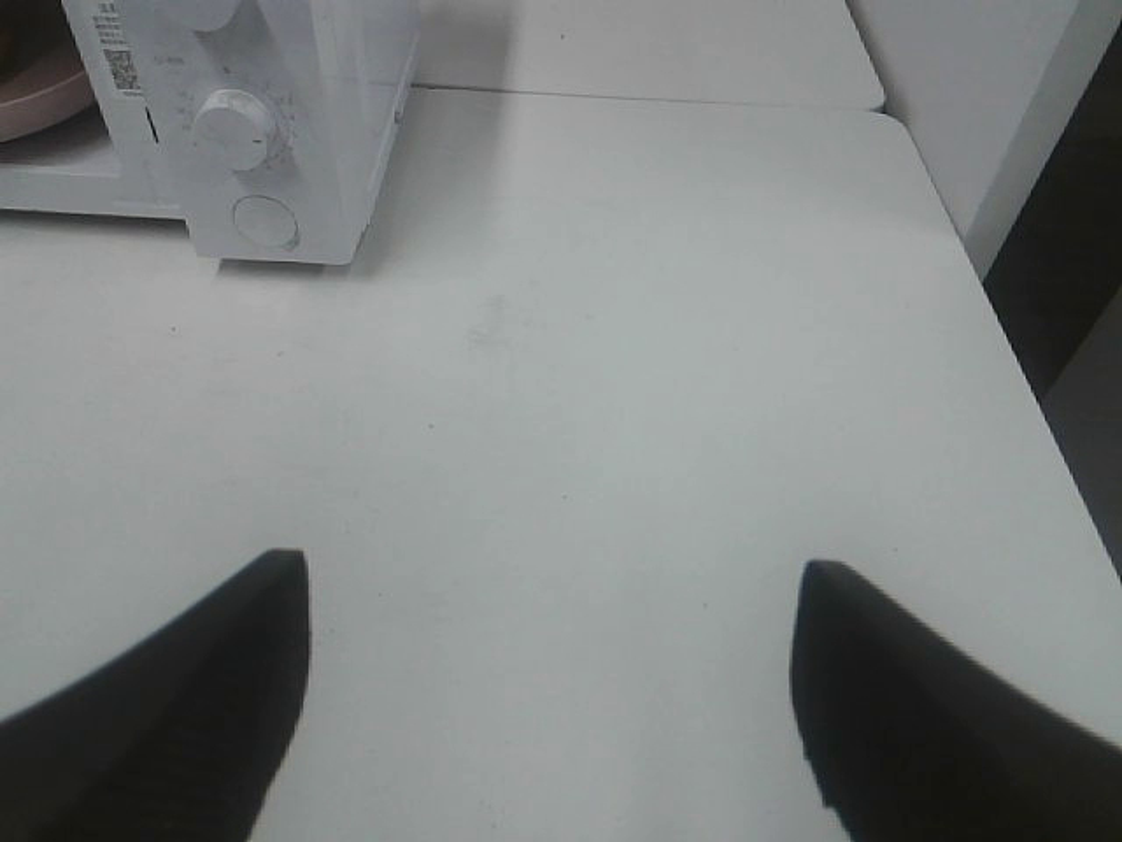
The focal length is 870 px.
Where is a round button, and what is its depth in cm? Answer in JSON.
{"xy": [263, 220], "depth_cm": 50.2}
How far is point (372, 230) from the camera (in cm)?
57.0
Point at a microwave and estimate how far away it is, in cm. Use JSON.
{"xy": [235, 118], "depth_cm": 43.9}
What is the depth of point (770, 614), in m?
0.393
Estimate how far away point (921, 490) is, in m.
0.445
